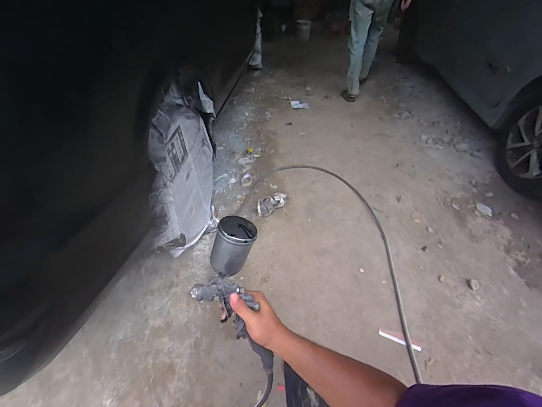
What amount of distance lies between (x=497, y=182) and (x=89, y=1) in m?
1.974

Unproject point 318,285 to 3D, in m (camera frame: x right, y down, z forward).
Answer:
(0.197, 0.336, 1.037)

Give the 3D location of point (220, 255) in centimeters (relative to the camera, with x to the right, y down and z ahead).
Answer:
(-10.1, 10.4, 50.7)

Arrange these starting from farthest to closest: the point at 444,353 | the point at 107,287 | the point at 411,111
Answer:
the point at 411,111 → the point at 444,353 → the point at 107,287

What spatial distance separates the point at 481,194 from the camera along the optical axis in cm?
139.1

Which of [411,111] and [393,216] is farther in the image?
[411,111]

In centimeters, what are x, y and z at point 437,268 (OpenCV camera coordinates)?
(72.0, 27.9, 108.8)

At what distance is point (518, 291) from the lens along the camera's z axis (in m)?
1.007

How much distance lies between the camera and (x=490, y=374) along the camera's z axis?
83.1cm

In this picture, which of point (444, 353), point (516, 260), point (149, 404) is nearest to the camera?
point (149, 404)

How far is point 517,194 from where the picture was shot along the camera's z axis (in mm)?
1334

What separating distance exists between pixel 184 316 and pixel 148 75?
83.8 cm

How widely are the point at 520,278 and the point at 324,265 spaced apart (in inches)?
31.23

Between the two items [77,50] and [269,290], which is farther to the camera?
[269,290]

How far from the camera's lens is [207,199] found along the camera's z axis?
1.290m

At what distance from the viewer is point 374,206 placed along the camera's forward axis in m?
1.400

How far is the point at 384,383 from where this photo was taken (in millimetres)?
423

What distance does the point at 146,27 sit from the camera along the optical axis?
74.2 centimetres

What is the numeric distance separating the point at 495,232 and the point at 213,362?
1.397 meters

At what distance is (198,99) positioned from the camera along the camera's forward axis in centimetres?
111.7

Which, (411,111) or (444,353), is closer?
(444,353)

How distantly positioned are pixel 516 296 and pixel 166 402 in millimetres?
1344

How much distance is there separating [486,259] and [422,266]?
0.965 feet
